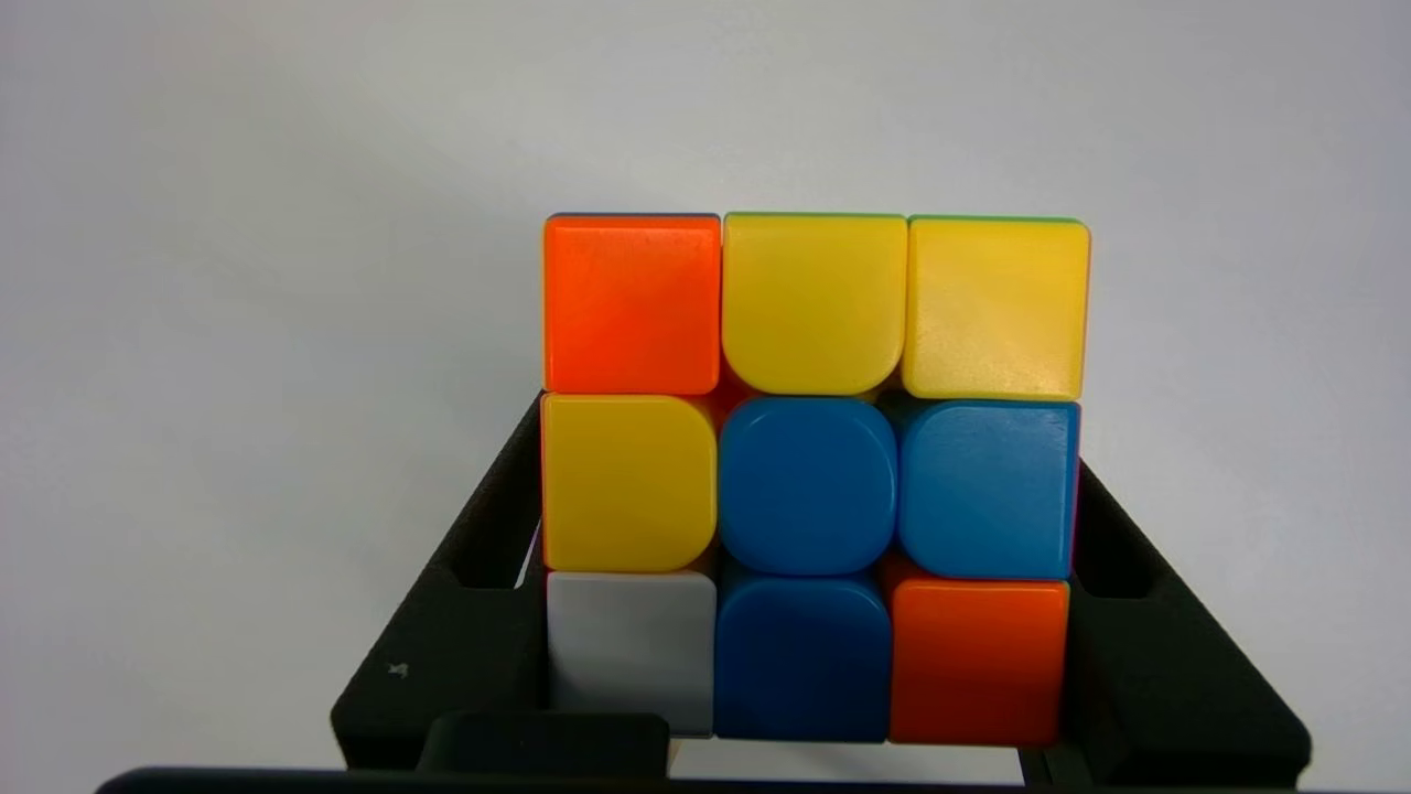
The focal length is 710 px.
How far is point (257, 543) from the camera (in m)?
0.198
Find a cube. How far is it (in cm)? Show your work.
Pixel: (997, 268)
Edge pixels: (991, 399), (1000, 218)
Size in the image = sqrt((1000 - 991)^2 + (399 - 218)^2) = 181 px
Real size: about 2.0 cm
Distance from the camera = focal length * real size / size in the image = 710 * 2.0 / 181 = 7.8 cm
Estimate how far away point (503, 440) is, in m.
0.195
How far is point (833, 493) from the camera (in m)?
0.082
